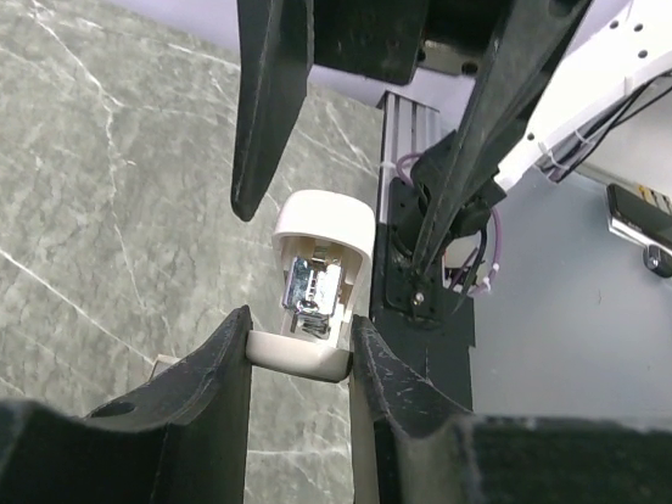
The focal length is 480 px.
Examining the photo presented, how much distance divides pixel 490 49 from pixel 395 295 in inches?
15.46

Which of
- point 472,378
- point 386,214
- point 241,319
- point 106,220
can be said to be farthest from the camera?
point 386,214

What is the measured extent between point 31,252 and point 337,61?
1.150 feet

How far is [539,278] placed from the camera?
0.630 m

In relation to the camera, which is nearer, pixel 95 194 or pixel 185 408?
pixel 185 408

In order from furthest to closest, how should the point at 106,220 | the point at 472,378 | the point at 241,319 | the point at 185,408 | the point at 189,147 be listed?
the point at 189,147, the point at 472,378, the point at 106,220, the point at 241,319, the point at 185,408

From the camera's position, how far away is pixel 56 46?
55.2 cm

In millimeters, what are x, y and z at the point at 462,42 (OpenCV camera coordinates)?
(44, -74, 170)

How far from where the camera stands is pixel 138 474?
0.031m

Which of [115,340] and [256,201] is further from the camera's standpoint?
[115,340]

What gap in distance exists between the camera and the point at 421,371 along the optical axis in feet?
1.559

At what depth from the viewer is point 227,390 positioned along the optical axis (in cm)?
8.6

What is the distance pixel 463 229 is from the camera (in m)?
0.476

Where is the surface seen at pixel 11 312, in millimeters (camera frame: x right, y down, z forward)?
(-259, 48, 370)

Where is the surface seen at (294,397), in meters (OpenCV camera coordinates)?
(-0.007, 0.026, 0.084)

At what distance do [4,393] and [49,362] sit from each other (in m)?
0.036

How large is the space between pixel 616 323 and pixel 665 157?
391 mm

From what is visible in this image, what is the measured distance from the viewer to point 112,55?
0.579m

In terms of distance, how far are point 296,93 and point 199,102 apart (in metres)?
0.466

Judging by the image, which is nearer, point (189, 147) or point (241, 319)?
point (241, 319)

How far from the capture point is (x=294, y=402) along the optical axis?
81 mm

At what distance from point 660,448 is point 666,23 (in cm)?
46.9

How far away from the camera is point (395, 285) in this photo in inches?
20.43
